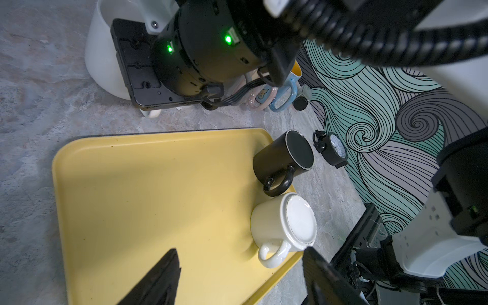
Should a hand pushing the black mug at (285, 158) toward the gripper rest on its left side, camera's view? -> No
Always grabbing the leftmost remaining item in view, which of the white mug at (103, 58) or the cream mug at (285, 224) gets picked second? -> The cream mug
Were the two exactly the same model, which would appear tinier in this gripper's view, the black mug at (285, 158) or the white mug at (103, 58)? -> The black mug
From the camera's view, does putting your hand on the left side of the white mug at (103, 58) and pushing move the white mug at (103, 58) toward the cream mug at (285, 224)? -> Yes
If this photo were flipped upside down, would the black mug at (285, 158) appear below the cream mug at (285, 224)? -> Yes
Would the black mug at (285, 158) need a longer hook than the white mug at (103, 58) to pull it in to the camera? -> Yes
